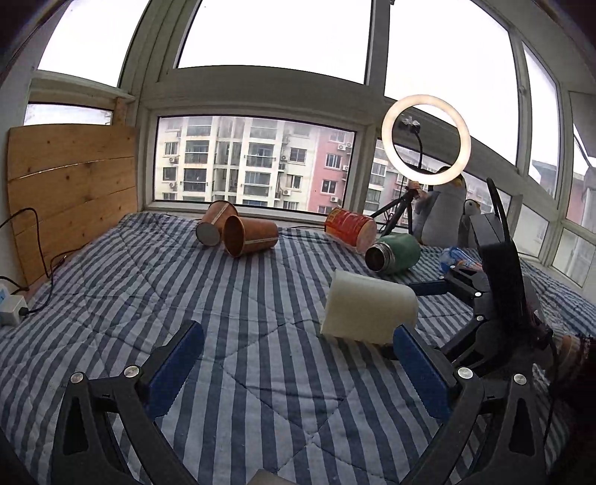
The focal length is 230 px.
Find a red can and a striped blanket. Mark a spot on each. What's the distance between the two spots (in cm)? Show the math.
Red can: at (354, 230), depth: about 47.0 cm
Striped blanket: at (276, 396), depth: about 16.4 cm
Offset across the image: about 21.6 cm
Depth offset = 47.0 - 16.4 = 30.6 cm
Straight-line distance = sqrt(offset across the image^2 + depth offset^2) = sqrt(21.6^2 + 30.6^2) = 37.5 cm
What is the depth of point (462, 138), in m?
0.420
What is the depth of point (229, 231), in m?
0.411
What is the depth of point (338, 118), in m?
0.579
